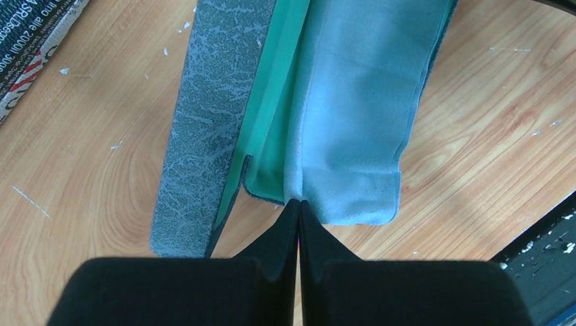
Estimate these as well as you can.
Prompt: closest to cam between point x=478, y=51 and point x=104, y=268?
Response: point x=104, y=268

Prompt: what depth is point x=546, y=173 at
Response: 172 millimetres

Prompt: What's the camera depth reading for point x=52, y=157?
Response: 161 millimetres

